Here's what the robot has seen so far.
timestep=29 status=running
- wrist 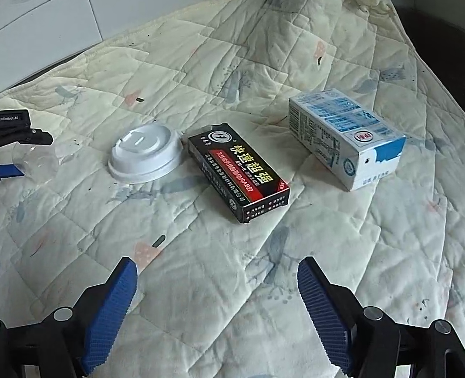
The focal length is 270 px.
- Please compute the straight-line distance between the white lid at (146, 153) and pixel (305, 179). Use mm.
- 163 millimeters
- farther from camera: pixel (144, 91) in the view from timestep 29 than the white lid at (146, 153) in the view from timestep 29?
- Yes
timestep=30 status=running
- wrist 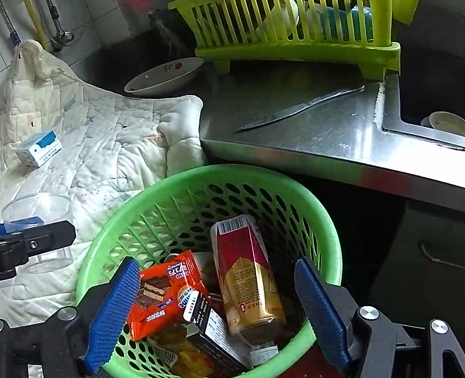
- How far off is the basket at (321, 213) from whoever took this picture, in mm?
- 248 millimeters
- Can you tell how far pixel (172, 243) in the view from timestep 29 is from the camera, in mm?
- 206 millimeters
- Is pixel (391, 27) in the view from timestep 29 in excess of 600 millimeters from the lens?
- No
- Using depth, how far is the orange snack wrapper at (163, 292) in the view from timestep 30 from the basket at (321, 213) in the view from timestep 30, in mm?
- 199 millimeters
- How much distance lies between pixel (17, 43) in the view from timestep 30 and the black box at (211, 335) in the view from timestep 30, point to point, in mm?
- 816 millimeters
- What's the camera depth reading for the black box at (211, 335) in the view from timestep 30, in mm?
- 248 millimeters
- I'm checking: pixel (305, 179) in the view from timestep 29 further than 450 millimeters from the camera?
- No
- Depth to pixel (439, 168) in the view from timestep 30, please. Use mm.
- 214 millimeters
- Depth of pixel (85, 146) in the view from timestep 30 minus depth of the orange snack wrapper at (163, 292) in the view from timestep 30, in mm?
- 110 millimeters
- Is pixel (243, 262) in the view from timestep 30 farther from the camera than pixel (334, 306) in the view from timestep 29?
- Yes
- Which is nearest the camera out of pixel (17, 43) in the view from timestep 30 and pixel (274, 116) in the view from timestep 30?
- Pixel (274, 116) in the view from timestep 30
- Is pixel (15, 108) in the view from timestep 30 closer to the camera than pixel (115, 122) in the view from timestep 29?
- No
